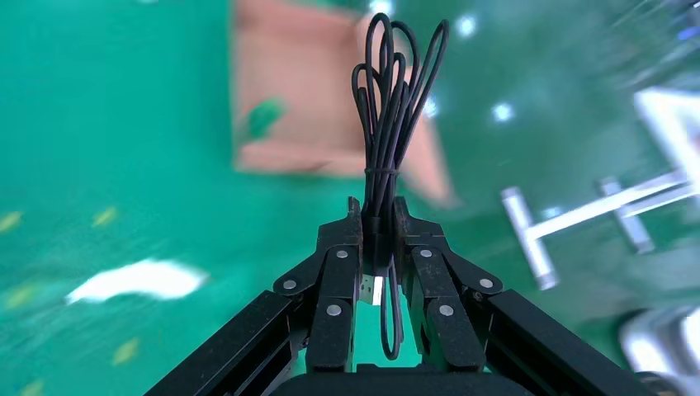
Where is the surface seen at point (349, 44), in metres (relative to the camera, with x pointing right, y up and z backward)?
(-0.004, 0.245, -0.556)

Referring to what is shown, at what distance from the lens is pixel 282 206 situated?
0.413 m

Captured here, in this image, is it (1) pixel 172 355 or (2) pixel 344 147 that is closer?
(1) pixel 172 355

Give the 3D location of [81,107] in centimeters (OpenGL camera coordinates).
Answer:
(-27.5, 9.6, -36.2)

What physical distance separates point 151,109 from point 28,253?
18.0 cm

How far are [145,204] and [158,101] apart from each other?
0.124 meters

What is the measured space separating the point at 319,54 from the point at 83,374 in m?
0.467

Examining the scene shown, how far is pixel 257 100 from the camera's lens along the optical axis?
456 millimetres

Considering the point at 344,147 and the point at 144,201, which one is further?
the point at 344,147

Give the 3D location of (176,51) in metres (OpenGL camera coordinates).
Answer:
(-0.214, 0.183, -0.433)

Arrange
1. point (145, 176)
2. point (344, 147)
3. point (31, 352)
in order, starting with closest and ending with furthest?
point (31, 352) < point (145, 176) < point (344, 147)

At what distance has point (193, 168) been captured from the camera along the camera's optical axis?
0.387 meters

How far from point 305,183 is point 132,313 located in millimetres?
219

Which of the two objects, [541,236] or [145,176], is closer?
[145,176]

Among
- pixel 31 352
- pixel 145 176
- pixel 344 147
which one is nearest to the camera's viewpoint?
pixel 31 352

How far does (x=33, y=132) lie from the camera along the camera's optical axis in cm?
33.6

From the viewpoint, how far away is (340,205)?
44.5 cm

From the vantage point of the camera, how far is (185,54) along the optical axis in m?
0.438

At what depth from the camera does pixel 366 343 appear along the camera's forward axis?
1.258 feet

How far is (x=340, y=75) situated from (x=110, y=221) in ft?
1.179

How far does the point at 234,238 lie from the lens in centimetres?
37.6

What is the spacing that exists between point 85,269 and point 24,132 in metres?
0.145

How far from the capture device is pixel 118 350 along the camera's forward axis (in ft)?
0.984
